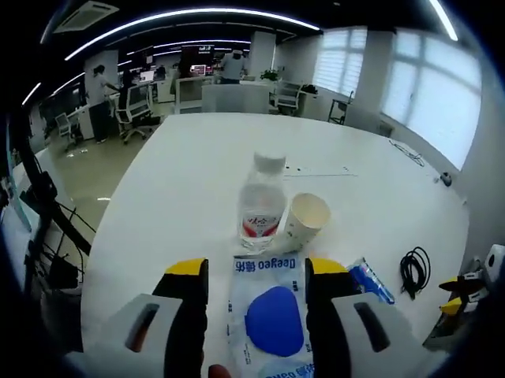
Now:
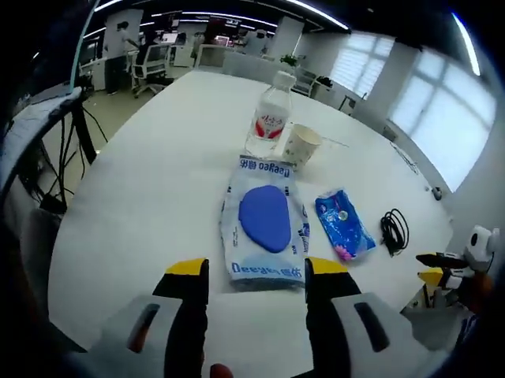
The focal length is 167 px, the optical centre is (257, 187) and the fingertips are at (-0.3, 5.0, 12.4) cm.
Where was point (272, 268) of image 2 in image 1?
[287, 372]
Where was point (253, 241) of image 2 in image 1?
[265, 352]
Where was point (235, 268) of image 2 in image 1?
out of view
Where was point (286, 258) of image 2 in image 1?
[301, 358]
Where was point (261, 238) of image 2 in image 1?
[273, 347]
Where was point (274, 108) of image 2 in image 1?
[259, 206]
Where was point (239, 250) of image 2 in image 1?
[253, 366]
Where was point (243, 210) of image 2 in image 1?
[250, 325]
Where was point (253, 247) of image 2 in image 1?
[266, 358]
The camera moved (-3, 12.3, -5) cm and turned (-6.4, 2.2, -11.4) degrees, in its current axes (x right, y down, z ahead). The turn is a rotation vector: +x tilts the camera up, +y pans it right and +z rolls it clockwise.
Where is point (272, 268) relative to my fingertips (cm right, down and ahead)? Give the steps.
Same point in image 1: (287, 372)
Lens distortion: too large to triangulate
Depth: about 17.5 cm
Right of the camera: about 1.7 cm
Down from the camera: about 9.3 cm
From the fingertips = (right, down, depth) - fingertips = (1.7, 9.3, 17.5) - (-0.3, 5.0, 12.4) = (2.0, 4.3, 5.1) cm
Is that point where the fingertips would close? no
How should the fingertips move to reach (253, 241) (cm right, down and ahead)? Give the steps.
Same point in image 1: (265, 352)
Lens distortion: too large to triangulate
Depth: about 20.4 cm
Right of the camera: about -0.5 cm
Down from the camera: about 6.8 cm
From the fingertips = (right, down, depth) - fingertips = (-0.5, 6.8, 20.4) - (-0.3, 5.0, 12.4) = (-0.2, 1.8, 8.0) cm
Is that point where the fingertips would close? no
